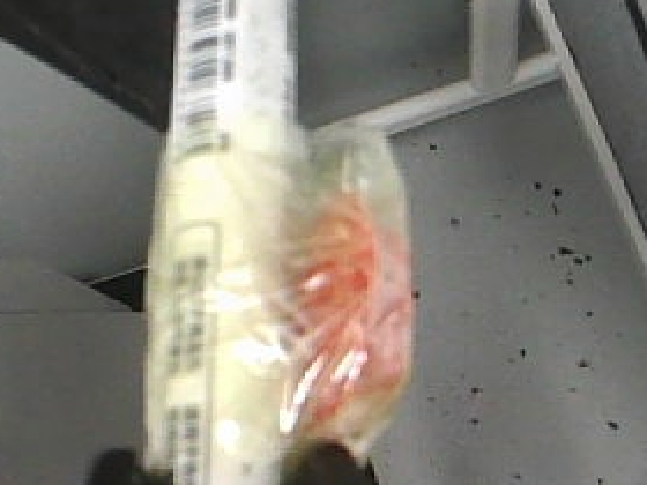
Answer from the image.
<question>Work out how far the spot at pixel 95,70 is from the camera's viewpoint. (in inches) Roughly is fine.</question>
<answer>Approx. 6 in</answer>
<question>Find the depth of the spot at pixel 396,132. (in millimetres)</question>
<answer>Approx. 1158 mm</answer>
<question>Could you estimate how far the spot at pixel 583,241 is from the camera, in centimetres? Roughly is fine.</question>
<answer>Approx. 110 cm</answer>
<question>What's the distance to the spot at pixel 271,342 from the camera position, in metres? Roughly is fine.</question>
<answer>Approx. 0.11 m</answer>
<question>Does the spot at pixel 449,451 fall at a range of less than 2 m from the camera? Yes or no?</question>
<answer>Yes</answer>
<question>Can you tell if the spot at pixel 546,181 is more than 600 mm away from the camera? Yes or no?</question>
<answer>Yes</answer>
